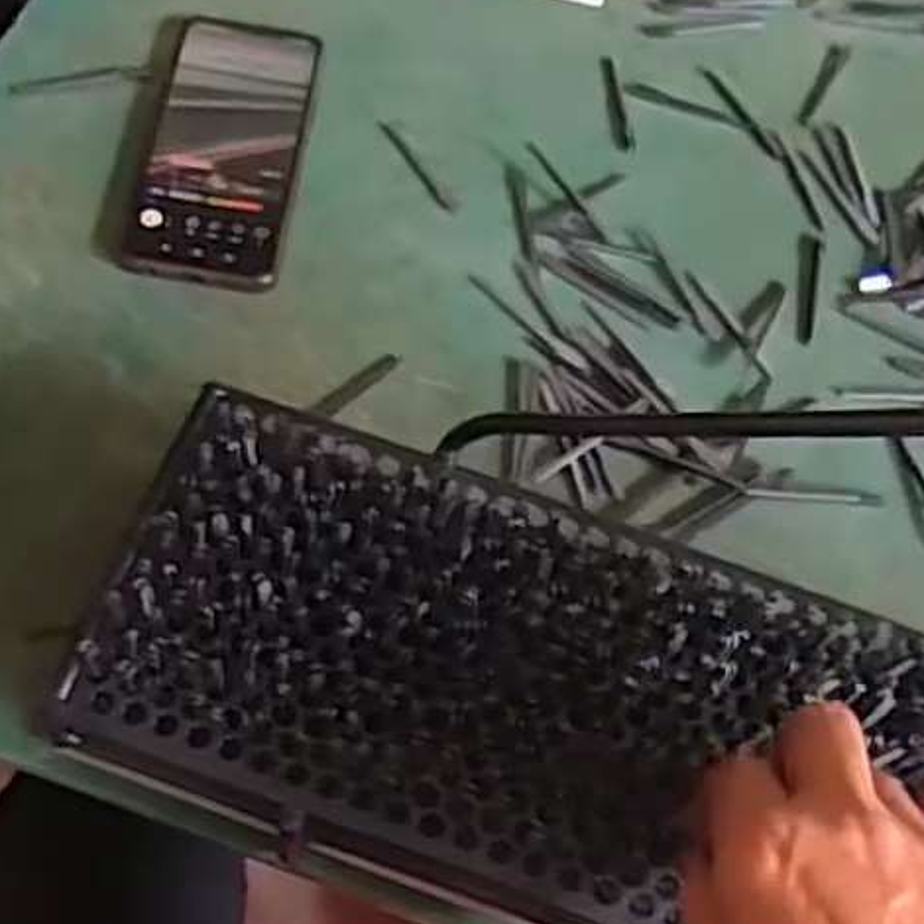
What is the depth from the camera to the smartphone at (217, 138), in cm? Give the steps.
Edge pixels: (248, 23), (192, 281)
Actual size across the line of sight ≈ 13.0 cm
Size in the image = √((248 − 192)² + (281 − 23)²) = 264 px
Focal length ≈ 1130 px
Depth = focal length × actual size / size in the image = 1130 × 13.0 / 264 = 55.6 cm
